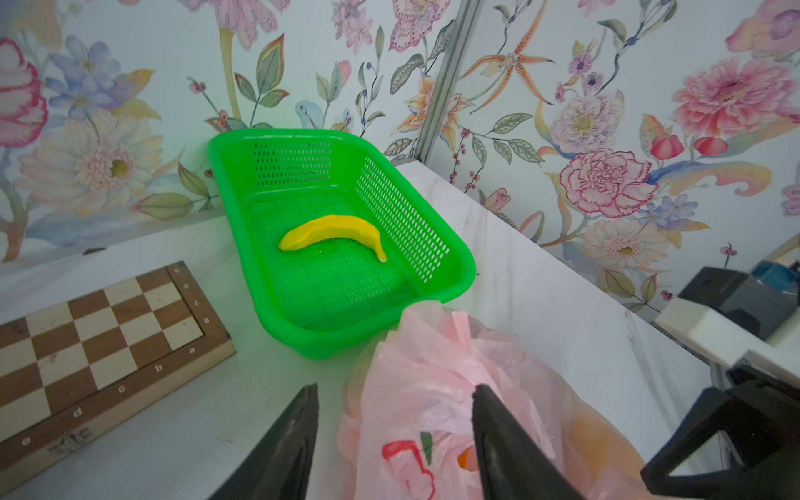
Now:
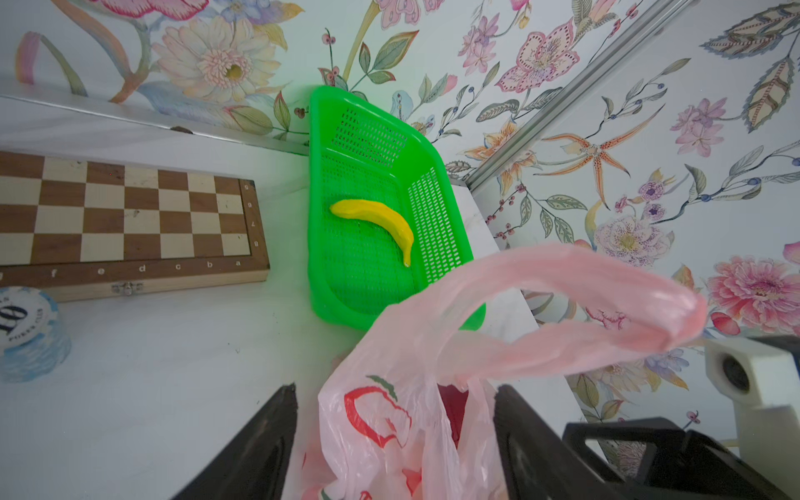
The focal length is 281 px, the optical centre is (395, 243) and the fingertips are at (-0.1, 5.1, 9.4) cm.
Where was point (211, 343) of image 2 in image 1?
[196, 449]
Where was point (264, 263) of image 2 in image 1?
[222, 335]
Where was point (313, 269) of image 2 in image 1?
[270, 324]
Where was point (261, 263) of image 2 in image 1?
[219, 338]
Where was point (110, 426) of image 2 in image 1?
out of view
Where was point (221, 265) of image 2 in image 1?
[173, 362]
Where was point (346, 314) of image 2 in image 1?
[339, 338]
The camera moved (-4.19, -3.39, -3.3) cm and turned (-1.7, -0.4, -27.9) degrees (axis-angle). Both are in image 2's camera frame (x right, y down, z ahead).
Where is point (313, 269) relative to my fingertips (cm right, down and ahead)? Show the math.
Same point in image 1: (270, 324)
Lens distortion: small
With the camera's turn undone = (270, 324) rotated by (1.7, 0.4, 27.9) degrees = (252, 248)
Shift in x = 252 - 313 = -61 px
Pixels from centre = 252 - 395 = -143 px
Depth = (focal length × move right - pixels from centre × move ahead) / shift = (281 × (-4.19) - (-143) × (-3.3)) / (-61) = (-1177.39 - 471.9) / (-61) = -1649.29 / (-61) = 27.0 cm
Right of the camera = (x - centre x) × depth / focal length = (313 - 395) × 27.0 / 281 = -7.9 cm
Down from the camera = (y - centre y) × depth / focal length = (269 - 243) × 27.0 / 281 = 2.5 cm
From the fingertips = (right, down, depth) - fingertips = (-7.9, 2.5, 27.0) - (-0.1, 5.1, 9.4) = (-7.8, -2.6, 17.6) cm
Is that point where the fingertips would close? no
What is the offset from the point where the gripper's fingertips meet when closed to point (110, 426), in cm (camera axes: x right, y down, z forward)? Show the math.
Same point in image 1: out of view, so can't triangulate
Depth by eye ≈ 21.6 cm
Right of the camera ≈ -22.0 cm
Down from the camera ≈ 13.3 cm
From the fingertips = (right, down, depth) - fingertips = (-22.0, 13.3, 21.6) - (-0.1, 5.1, 9.4) = (-21.9, 8.2, 12.2) cm
Is that point where the fingertips would close? no
